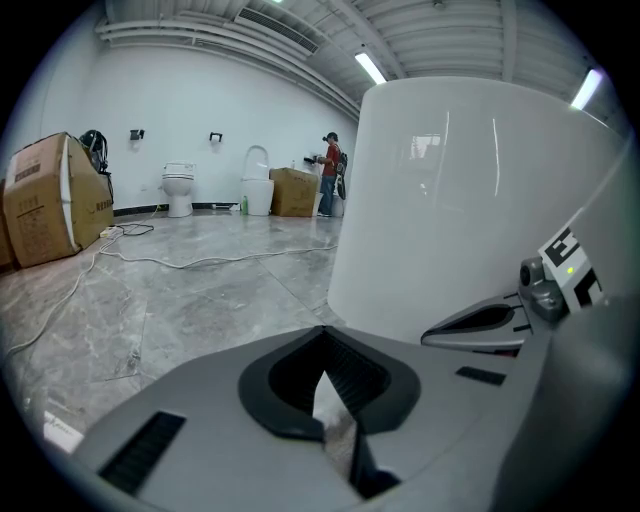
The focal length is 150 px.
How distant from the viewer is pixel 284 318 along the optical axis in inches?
13.53

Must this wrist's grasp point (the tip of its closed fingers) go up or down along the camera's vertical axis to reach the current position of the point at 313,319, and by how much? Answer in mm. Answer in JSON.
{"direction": "down", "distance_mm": 108}

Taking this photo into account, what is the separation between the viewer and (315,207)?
7.992ft

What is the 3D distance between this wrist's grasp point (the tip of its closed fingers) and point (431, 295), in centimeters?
22.5

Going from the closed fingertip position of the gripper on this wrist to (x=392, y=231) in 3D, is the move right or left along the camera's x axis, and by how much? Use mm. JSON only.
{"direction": "right", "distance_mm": 125}

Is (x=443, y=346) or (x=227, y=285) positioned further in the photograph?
(x=227, y=285)

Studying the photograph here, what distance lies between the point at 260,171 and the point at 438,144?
88.40 inches

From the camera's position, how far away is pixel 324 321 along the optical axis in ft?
1.166

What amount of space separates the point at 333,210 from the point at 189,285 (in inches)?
105.65

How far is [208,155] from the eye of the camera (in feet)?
5.204

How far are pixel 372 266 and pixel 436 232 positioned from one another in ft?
0.448

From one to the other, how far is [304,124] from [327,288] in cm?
313.1

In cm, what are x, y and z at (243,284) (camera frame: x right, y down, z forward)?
(-24.0, 9.3, 43.7)

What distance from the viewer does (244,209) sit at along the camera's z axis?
66.86 inches

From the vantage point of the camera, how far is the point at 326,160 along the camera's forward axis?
2368 mm

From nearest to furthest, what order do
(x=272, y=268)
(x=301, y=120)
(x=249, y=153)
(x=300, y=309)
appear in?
1. (x=300, y=309)
2. (x=272, y=268)
3. (x=249, y=153)
4. (x=301, y=120)

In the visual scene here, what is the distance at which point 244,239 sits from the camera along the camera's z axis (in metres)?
0.837

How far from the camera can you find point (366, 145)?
0.265 metres

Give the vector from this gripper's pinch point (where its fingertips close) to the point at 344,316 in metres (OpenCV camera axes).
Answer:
(0.054, 0.105, 0.258)

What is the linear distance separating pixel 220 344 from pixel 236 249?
1.737ft

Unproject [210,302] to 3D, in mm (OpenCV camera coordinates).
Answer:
(-287, 125, 335)

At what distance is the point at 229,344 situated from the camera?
9.64 inches

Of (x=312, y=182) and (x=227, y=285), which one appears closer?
(x=227, y=285)

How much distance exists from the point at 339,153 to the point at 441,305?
2829 millimetres

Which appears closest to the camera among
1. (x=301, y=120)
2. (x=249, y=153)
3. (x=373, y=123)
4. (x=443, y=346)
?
(x=443, y=346)

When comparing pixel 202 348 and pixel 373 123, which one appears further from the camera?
pixel 373 123

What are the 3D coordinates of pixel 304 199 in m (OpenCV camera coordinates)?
(-0.225, -0.784, 2.059)
